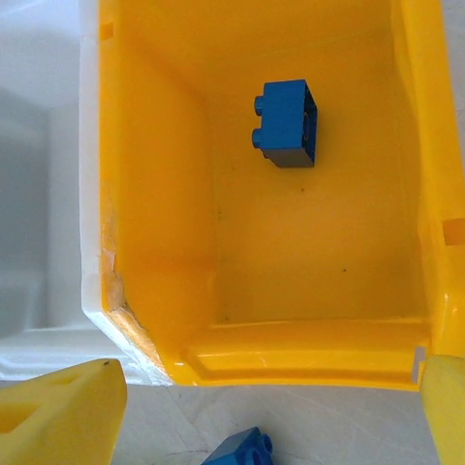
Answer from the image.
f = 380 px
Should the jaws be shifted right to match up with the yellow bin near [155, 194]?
no
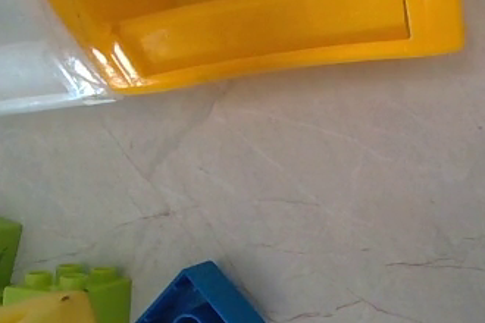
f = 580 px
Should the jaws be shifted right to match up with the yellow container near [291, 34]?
no
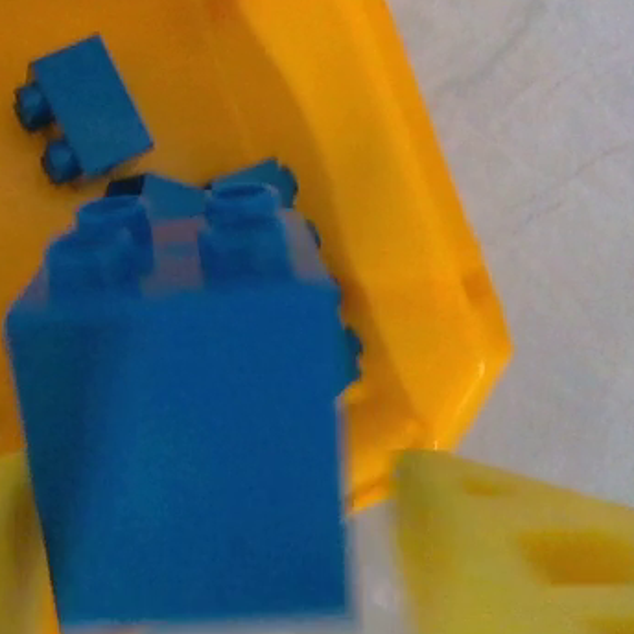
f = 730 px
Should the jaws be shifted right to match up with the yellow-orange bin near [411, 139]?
yes
